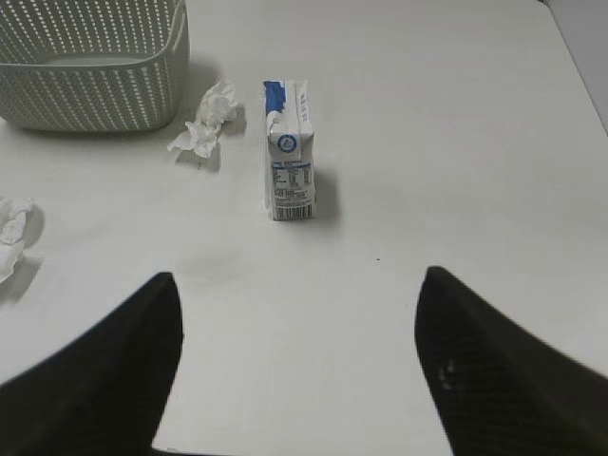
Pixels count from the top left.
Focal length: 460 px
To be in line with the milk carton at 288,127, the fingertips should slide 0.5 cm to the left.
